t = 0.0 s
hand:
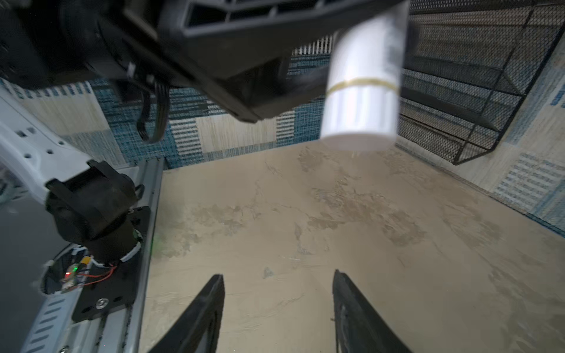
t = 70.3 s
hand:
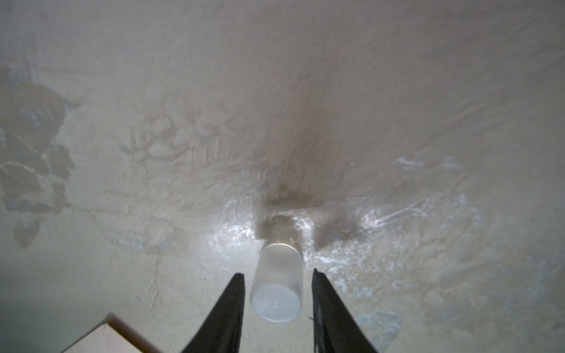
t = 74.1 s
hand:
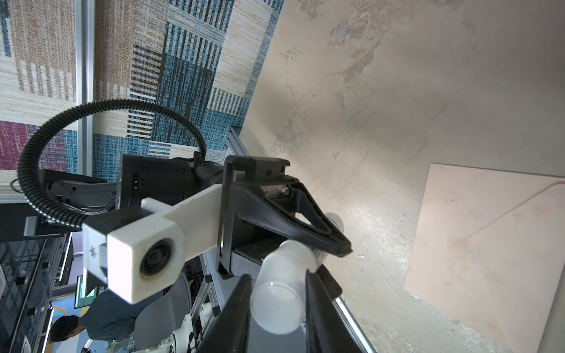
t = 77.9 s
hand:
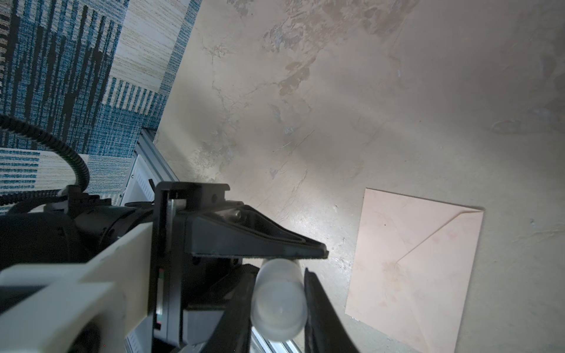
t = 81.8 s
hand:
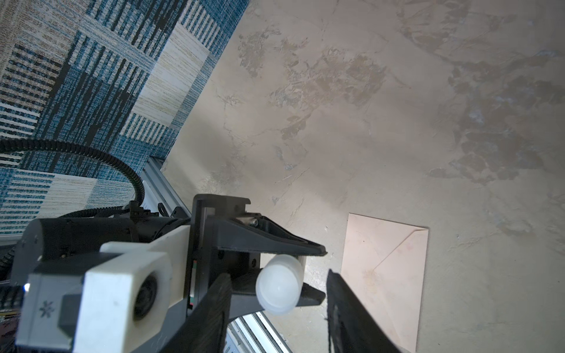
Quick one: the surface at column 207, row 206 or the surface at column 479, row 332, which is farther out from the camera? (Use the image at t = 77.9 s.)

The surface at column 479, row 332.

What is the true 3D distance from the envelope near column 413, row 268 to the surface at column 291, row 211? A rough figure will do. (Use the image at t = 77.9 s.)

Approx. 7 inches.

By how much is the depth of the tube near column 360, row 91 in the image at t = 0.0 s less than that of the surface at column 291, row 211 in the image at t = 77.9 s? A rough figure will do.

10 inches.

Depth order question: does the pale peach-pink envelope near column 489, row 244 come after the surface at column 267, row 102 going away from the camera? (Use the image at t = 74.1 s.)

Nope.

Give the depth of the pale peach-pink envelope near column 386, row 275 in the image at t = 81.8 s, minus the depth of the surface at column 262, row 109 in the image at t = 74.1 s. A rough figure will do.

-11 inches.

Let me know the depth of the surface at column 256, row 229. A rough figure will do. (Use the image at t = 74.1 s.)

Approx. 7 inches.

